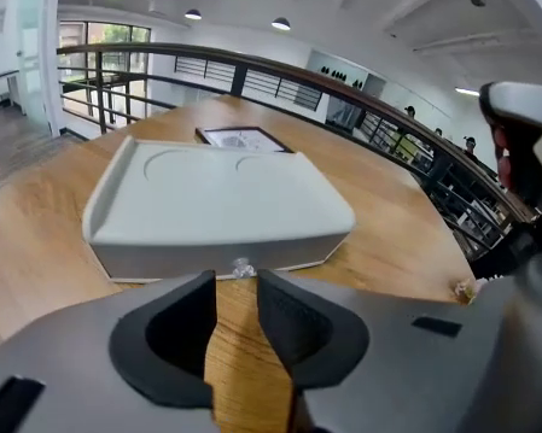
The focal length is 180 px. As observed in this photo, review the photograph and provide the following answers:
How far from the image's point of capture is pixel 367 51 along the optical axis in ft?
12.48

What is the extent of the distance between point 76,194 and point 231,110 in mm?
560

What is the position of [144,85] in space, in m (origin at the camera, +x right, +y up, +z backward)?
(-4.132, 4.298, -4.089)

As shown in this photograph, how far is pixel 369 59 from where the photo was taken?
157.93 inches

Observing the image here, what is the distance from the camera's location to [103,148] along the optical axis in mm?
222

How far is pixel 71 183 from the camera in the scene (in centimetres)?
15.9

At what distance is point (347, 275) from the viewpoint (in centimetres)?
24.4

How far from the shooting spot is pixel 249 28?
360.4cm

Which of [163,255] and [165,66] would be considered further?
[165,66]

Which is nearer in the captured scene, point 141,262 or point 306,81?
point 141,262

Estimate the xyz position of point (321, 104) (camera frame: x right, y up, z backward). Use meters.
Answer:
(1.771, 3.548, -5.185)

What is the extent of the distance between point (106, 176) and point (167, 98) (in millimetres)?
7088

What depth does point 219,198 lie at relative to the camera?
15.9 cm

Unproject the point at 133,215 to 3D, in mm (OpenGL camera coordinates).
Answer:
(-101, -3, -112)

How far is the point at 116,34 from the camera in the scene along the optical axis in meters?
2.16

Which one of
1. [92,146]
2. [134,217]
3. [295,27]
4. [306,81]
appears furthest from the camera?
[295,27]

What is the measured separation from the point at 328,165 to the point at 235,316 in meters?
0.44

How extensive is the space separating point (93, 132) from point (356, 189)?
204.8 centimetres

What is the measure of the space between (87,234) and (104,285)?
2.85 inches

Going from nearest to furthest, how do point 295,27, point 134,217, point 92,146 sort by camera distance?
1. point 134,217
2. point 92,146
3. point 295,27

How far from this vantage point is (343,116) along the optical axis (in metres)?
5.45

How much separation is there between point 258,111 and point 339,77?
6.28m

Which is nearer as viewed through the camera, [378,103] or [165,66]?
[378,103]
